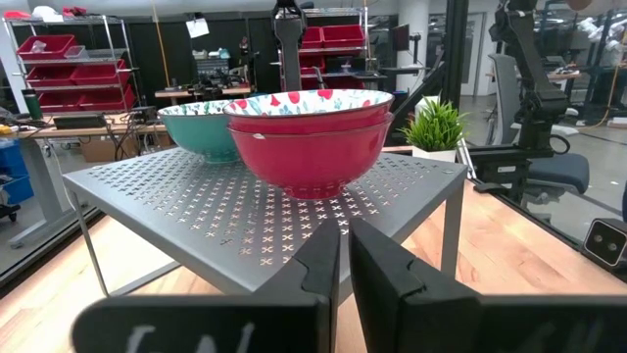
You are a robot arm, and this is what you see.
The real-world distance between the spot at pixel (251, 40) and the spot at pixel (147, 33) is approximately 1.4 m.
As for the spot at pixel (147, 33) and the spot at pixel (314, 185), the farther away is the spot at pixel (147, 33).
Comparing how far the spot at pixel (386, 253) and the spot at pixel (410, 49) are from the camera, the farther is the spot at pixel (410, 49).
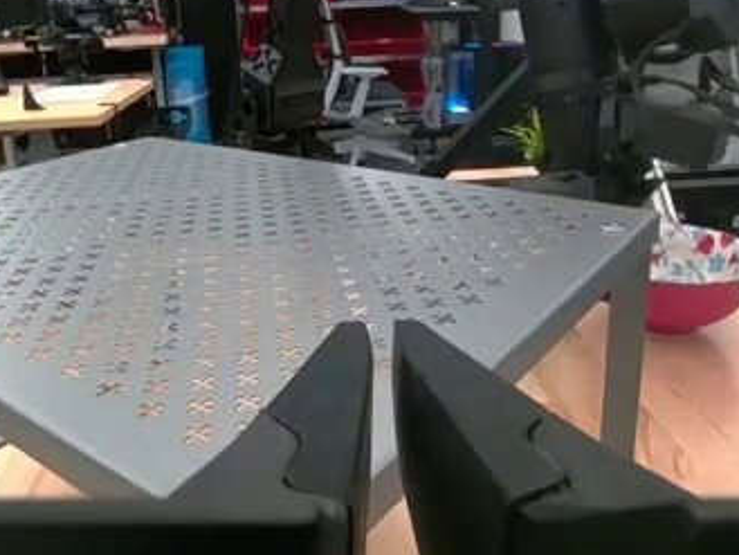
The real-world distance between the spot at pixel (108, 542) and the spot at pixel (582, 82) is approximately 0.5 m.
As for the spot at pixel (519, 113) and the spot at pixel (108, 542), the farther away is the spot at pixel (519, 113).
Comparing how far the spot at pixel (30, 93) and the spot at pixel (582, 82) are from the camera, the farther is the spot at pixel (30, 93).
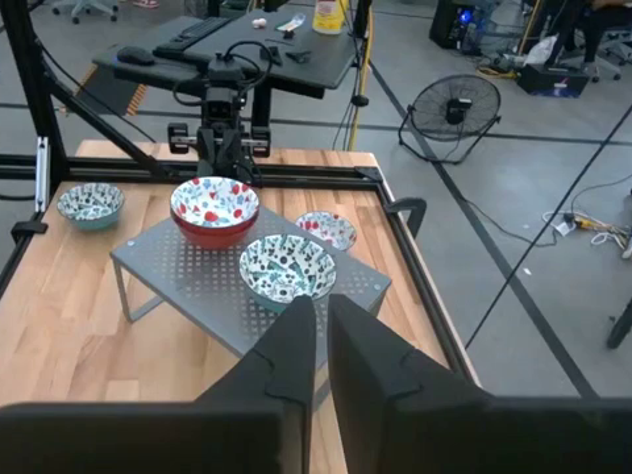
The real-world distance between the spot at pixel (279, 129) and the spot at pixel (627, 269) is approximately 2.2 m.
As for the spot at pixel (153, 348) and the spot at pixel (445, 159), the farther away is the spot at pixel (445, 159).
Comparing how far the spot at pixel (536, 115) and the spot at pixel (627, 269) are from the camera, the farther is the spot at pixel (536, 115).
